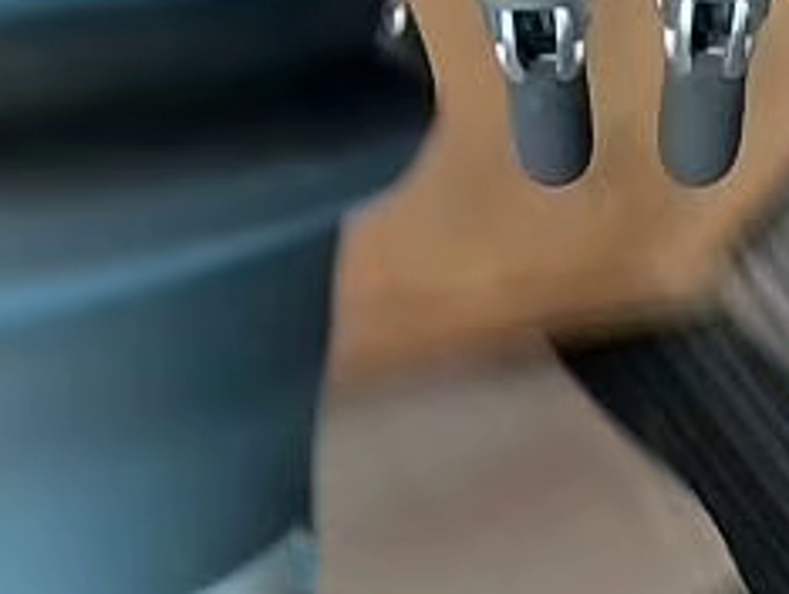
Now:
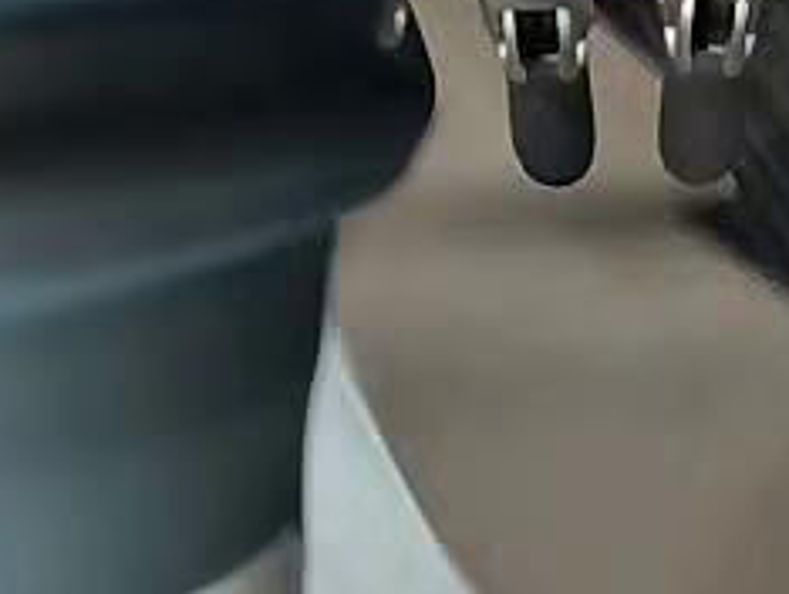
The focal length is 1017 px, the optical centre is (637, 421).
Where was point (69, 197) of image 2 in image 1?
on the gripper
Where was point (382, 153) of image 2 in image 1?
on the gripper
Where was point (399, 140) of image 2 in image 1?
on the gripper
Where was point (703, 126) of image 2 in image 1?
on the gripper
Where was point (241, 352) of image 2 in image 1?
on the gripper
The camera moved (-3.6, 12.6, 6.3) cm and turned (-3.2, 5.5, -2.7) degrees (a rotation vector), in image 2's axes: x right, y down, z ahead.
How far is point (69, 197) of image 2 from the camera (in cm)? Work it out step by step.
In image 1: it moves with the camera, so can't triangulate
Estimated depth ~ 5.0 cm
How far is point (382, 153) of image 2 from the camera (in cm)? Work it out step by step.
In image 1: it moves with the camera, so can't triangulate
Estimated depth ~ 6.0 cm
